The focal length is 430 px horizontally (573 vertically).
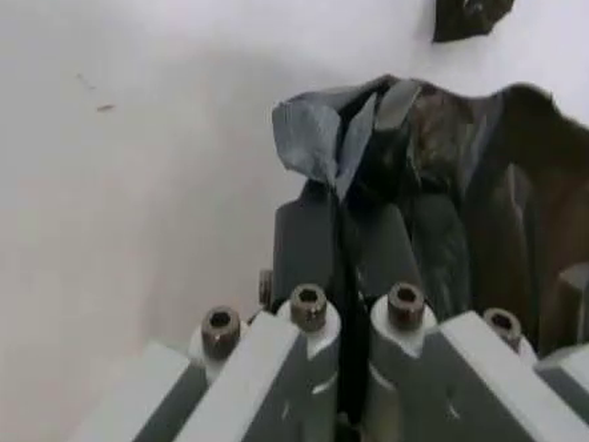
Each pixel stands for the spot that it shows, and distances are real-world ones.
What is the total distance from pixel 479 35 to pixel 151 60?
0.250 meters

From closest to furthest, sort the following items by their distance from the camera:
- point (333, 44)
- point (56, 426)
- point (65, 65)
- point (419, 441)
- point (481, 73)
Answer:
point (419, 441), point (65, 65), point (333, 44), point (481, 73), point (56, 426)

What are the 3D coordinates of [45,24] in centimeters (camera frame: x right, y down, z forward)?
(-15.6, -9.2, 26.3)

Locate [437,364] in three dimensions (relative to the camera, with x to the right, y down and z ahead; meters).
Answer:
(0.027, 0.020, 0.082)

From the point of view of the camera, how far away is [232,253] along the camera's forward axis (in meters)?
0.425

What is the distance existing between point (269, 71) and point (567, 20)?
0.279 m

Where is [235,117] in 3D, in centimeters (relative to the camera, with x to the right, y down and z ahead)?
(-4.7, -6.2, 34.1)

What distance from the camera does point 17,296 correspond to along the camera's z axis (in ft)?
1.238

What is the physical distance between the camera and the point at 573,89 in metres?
0.440

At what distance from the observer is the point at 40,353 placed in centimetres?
42.5

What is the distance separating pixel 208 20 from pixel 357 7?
112 millimetres

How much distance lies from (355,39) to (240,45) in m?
0.091

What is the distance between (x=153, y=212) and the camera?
0.369m

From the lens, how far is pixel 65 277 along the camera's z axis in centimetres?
38.1

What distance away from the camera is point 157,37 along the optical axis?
11.36 inches

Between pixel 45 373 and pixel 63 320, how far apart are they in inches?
2.72

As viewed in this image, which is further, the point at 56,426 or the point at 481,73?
the point at 56,426

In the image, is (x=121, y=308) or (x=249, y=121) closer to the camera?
(x=249, y=121)

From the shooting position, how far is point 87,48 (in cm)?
27.9

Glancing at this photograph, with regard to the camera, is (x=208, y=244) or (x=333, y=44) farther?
(x=208, y=244)

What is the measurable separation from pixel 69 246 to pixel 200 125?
14.0 centimetres

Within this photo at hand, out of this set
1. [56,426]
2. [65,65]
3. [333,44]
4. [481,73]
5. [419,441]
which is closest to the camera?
[419,441]

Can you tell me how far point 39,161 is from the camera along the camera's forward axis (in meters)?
0.314
